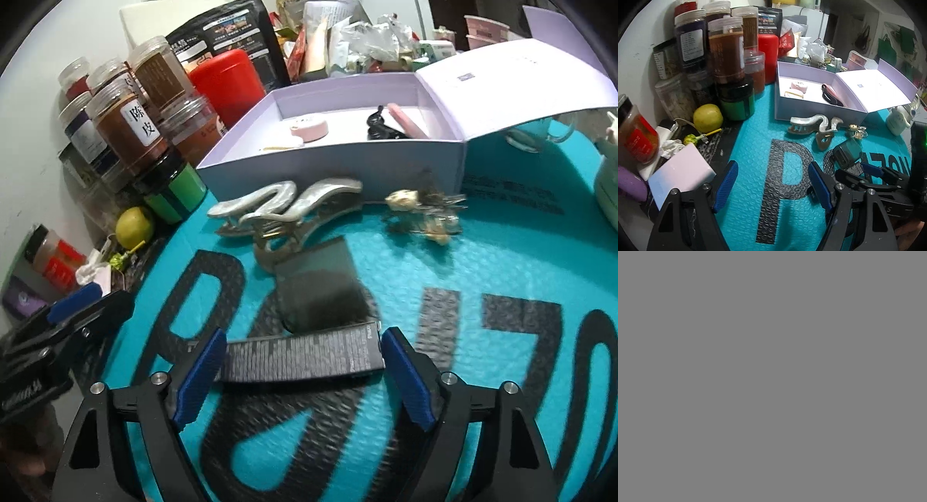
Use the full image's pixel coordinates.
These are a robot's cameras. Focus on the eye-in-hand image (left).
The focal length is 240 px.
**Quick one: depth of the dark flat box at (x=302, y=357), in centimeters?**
11.4 cm.

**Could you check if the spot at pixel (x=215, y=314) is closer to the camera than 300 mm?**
Yes.

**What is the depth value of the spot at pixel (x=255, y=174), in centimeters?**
18.6 cm.

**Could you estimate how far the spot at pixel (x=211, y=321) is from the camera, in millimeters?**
164 mm.

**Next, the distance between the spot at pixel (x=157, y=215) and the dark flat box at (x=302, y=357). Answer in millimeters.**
269 mm.

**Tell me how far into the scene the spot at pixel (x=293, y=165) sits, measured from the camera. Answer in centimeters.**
16.8 cm.

